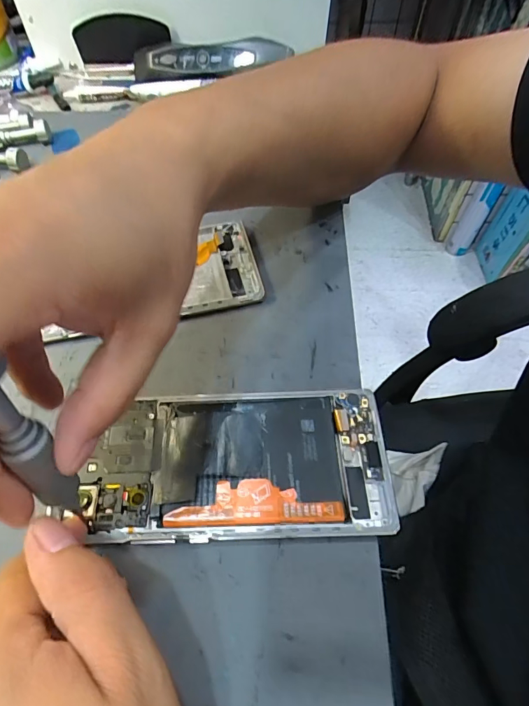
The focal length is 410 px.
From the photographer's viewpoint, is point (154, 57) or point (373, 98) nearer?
point (373, 98)

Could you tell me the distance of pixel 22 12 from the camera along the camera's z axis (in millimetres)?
391

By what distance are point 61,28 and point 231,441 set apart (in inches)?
17.07

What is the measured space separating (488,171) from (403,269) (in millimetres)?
1199

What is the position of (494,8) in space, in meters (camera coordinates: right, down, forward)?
(0.582, -0.872, 1.142)

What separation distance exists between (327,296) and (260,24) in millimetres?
311

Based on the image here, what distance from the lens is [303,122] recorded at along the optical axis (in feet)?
0.63

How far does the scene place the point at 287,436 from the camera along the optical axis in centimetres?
20.0

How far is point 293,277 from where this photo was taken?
0.27 m

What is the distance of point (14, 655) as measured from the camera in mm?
94

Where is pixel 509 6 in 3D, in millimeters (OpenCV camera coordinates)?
(623, -879, 1147)

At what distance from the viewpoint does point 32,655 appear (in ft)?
0.31

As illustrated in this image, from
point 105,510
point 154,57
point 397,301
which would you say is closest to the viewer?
point 105,510

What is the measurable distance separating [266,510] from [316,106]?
0.611 feet

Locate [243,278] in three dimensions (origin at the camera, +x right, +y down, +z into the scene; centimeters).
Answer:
(-1.3, -4.6, 26.3)

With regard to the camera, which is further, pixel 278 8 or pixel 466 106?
pixel 278 8

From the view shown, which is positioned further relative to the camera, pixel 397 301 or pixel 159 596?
pixel 397 301

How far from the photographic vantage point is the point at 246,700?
148 mm

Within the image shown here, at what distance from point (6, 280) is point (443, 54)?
0.28m

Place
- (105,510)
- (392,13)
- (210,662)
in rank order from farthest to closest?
(392,13)
(105,510)
(210,662)

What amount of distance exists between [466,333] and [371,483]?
0.39 m

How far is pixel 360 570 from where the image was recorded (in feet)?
0.57

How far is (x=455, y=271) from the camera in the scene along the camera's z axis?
1406 mm
